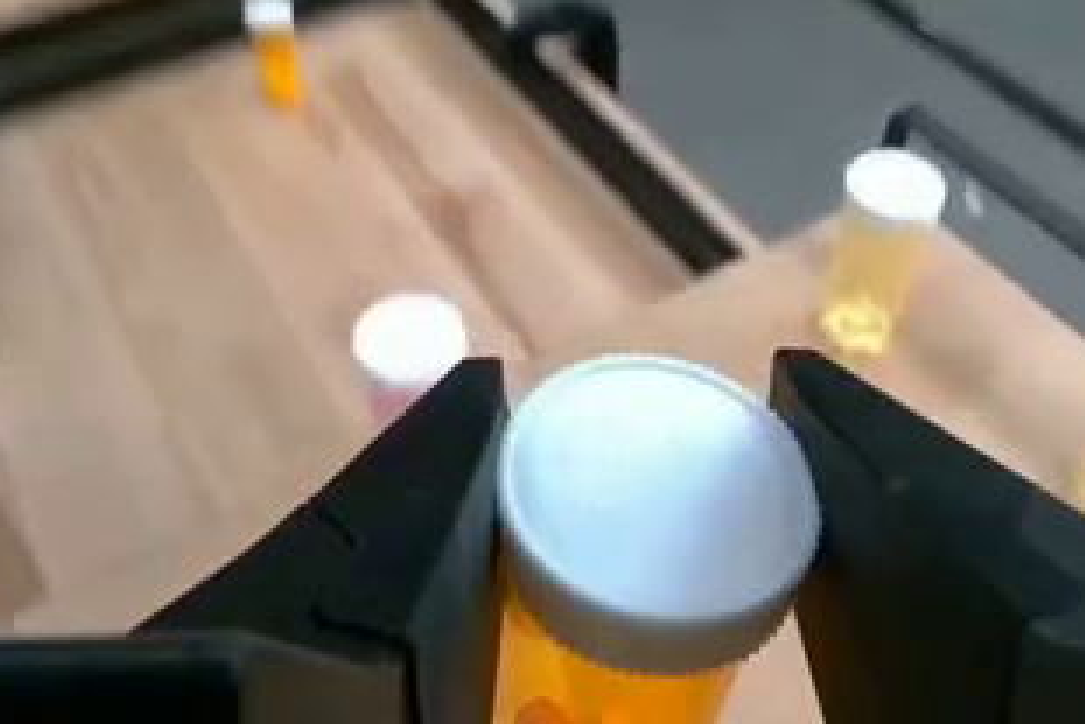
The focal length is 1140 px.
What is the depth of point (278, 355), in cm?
52.8
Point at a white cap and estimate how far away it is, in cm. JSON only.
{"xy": [652, 484], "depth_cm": 9.0}
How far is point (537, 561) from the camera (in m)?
0.085
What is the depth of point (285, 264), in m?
0.569
